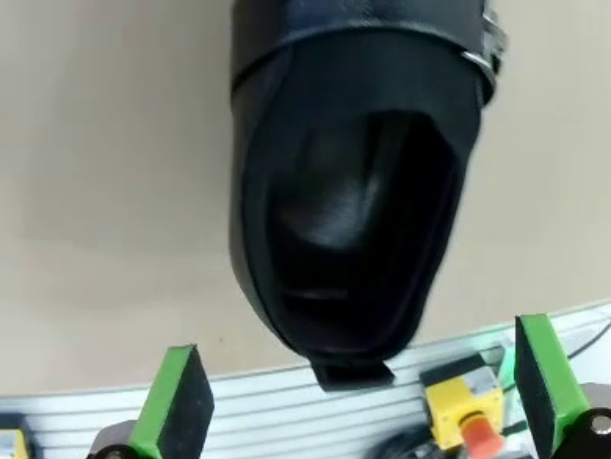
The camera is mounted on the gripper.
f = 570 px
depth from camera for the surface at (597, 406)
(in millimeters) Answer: Close to 97 mm.
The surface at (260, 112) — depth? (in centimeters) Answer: I'd estimate 13.3 cm.
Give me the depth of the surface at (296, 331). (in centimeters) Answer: The depth is 17.8 cm.
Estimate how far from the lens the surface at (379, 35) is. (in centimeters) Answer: I'd estimate 11.9 cm.
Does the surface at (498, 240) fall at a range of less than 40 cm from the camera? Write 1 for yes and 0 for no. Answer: 1
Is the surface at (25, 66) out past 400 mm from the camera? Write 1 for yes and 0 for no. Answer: 0
